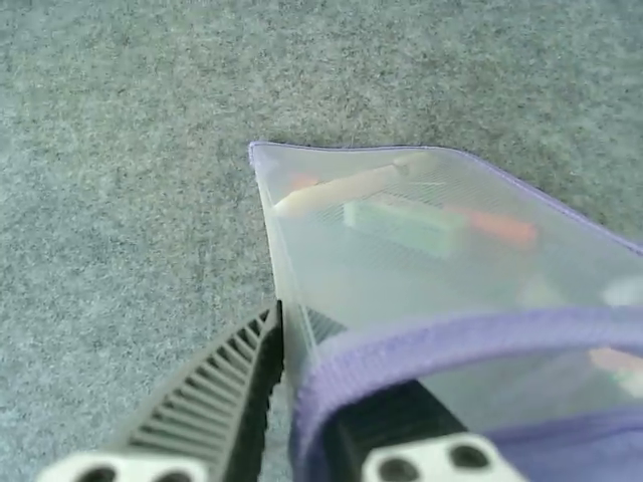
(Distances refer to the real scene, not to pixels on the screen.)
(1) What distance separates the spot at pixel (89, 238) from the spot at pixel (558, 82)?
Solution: 309 mm or so.
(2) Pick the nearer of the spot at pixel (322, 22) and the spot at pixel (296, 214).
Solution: Going with the spot at pixel (296, 214).
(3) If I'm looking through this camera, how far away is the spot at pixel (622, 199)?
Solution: It's about 272 mm away.
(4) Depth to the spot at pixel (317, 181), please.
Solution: Its depth is about 260 mm.
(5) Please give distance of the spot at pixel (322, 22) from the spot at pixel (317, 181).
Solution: Around 118 mm, point to point.
